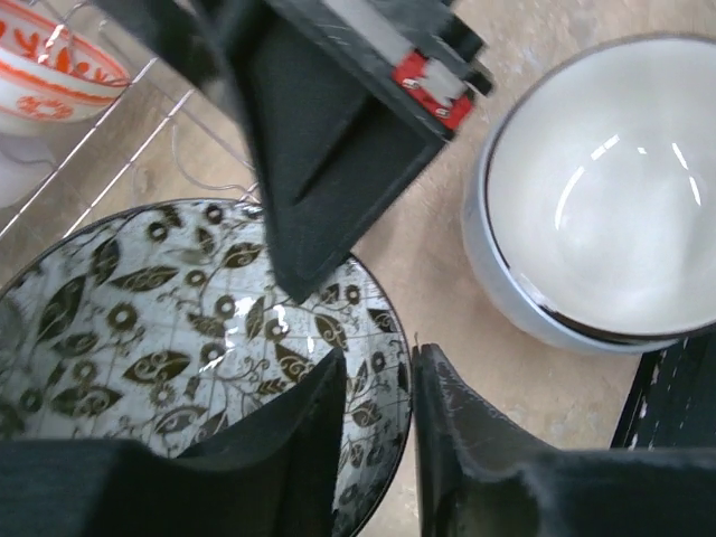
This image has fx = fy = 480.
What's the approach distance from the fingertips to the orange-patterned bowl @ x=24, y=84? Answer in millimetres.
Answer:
About 164mm along the axis.
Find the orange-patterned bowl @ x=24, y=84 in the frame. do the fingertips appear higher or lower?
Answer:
In the frame, the fingertips appear lower than the orange-patterned bowl @ x=24, y=84.
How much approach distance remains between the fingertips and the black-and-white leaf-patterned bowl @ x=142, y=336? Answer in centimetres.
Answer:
1.1cm in the pointing direction.
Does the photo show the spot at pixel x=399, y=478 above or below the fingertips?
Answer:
In the photo, the spot at pixel x=399, y=478 is below the fingertips.
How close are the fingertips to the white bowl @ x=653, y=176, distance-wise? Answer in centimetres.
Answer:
14.6cm in a straight line.
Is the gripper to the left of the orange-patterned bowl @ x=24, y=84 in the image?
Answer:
no
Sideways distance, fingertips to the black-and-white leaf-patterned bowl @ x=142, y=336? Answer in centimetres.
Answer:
About 8.2cm left.
